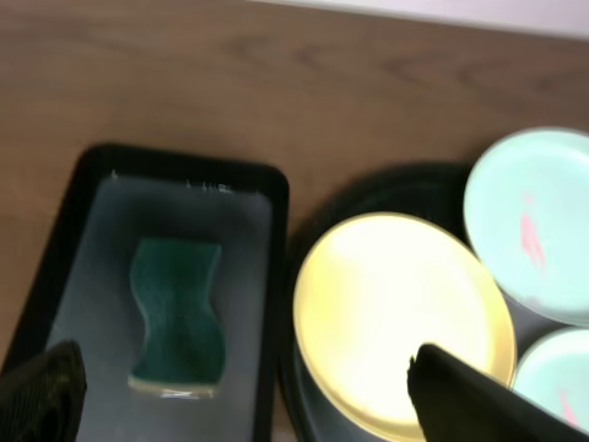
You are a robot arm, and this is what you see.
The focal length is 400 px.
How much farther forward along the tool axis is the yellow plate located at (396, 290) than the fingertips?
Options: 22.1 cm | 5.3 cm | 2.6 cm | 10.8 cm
22.1 cm
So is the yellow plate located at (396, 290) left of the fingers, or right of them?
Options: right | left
right
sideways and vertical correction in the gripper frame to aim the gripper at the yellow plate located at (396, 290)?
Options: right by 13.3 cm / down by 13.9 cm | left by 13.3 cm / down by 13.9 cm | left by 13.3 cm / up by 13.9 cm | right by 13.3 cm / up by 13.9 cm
right by 13.3 cm / down by 13.9 cm
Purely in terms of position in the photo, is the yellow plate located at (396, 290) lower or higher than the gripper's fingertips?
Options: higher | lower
higher
